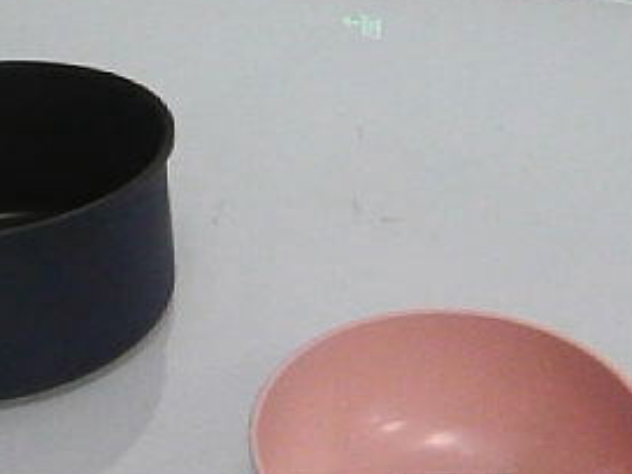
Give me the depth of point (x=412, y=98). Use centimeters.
73.3 cm
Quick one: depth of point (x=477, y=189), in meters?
0.629 m
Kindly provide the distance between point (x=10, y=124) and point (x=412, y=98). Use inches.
10.5 in
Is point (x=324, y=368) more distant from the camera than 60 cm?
no
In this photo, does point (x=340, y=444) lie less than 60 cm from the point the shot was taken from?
yes
